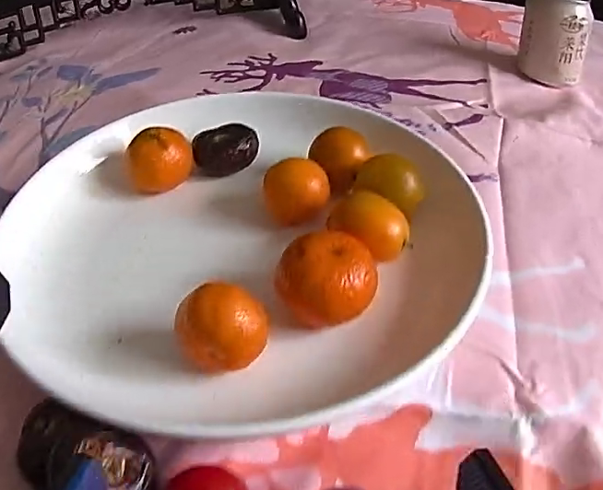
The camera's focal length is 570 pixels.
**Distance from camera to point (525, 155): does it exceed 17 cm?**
Yes.

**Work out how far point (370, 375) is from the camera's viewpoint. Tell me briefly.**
I'd estimate 22.4 cm.

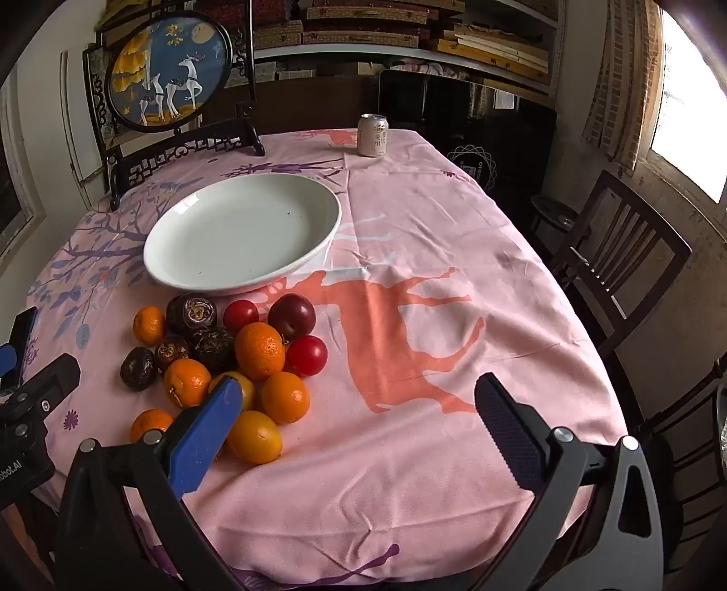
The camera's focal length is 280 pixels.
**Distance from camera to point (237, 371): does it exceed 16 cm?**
Yes.

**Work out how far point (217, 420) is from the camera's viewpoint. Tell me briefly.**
I'd estimate 8.4 cm.

